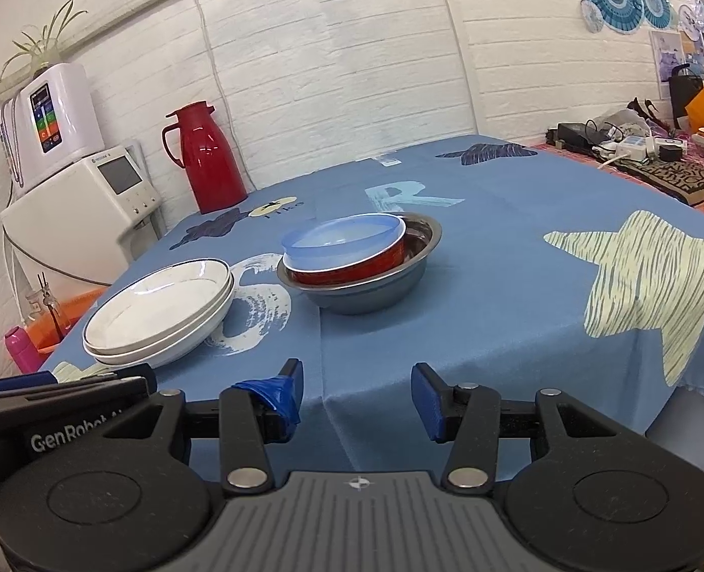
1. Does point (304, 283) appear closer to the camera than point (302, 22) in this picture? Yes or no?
Yes
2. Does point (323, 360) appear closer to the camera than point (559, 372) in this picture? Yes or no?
No
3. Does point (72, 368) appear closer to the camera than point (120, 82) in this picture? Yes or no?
Yes
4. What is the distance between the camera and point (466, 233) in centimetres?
39.9 cm
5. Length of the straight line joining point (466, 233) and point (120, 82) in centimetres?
107.4 cm
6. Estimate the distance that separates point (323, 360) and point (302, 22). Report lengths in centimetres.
95.4 cm
